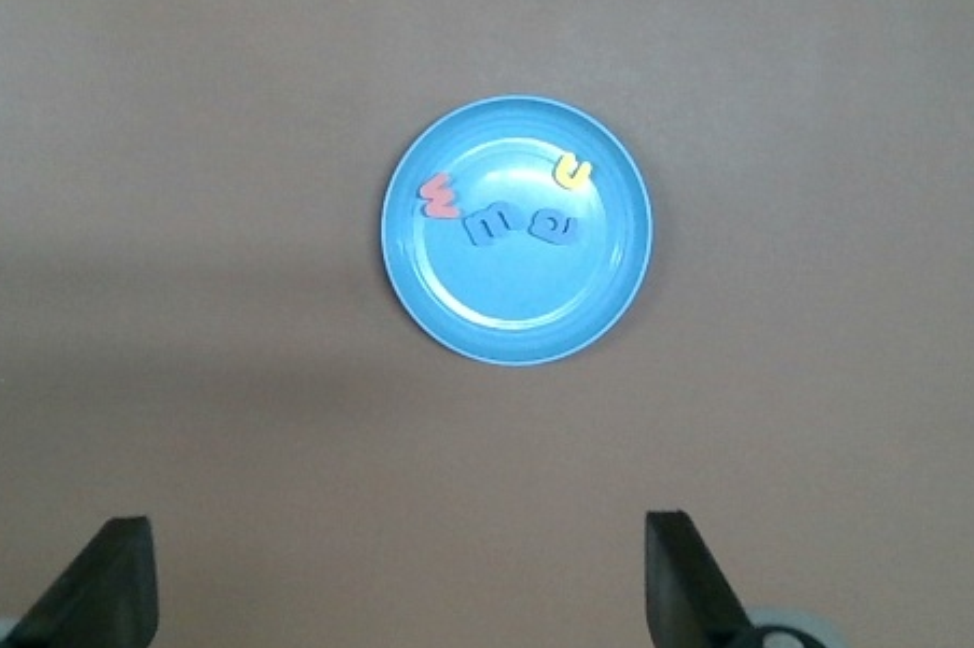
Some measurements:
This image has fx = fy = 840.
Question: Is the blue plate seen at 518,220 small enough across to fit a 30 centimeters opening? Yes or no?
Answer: yes

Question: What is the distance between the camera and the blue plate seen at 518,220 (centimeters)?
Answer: 62.5

